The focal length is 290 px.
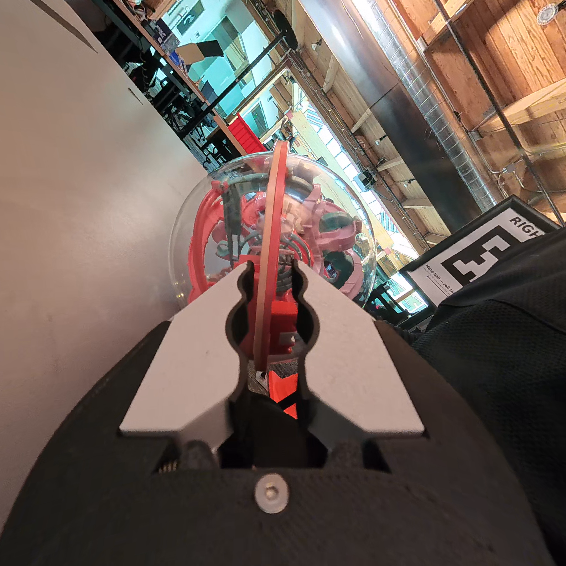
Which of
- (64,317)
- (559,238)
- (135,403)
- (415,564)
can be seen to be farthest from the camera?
(559,238)

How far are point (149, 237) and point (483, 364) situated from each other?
334 millimetres

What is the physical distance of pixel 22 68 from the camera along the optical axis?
10.76 inches

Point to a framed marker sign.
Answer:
[479,252]

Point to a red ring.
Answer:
[274,211]

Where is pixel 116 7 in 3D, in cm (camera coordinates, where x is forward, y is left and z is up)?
(210.9, 120.6, 196.5)

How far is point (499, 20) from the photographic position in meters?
3.06

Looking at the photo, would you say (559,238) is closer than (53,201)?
No

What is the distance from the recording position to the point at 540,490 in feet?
0.63

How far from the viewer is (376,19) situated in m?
3.31

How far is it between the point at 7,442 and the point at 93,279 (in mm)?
101

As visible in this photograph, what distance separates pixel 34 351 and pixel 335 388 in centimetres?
12.6

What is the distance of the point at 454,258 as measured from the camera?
73.9cm

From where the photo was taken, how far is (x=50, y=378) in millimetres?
114

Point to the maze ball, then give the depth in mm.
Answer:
(335, 233), 179 mm

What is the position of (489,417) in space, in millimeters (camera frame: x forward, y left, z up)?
(242, -172, -114)

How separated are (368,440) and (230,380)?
0.115ft

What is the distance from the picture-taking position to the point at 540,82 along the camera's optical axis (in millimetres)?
3110

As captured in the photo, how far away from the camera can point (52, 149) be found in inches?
8.93

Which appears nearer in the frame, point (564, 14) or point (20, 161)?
point (20, 161)
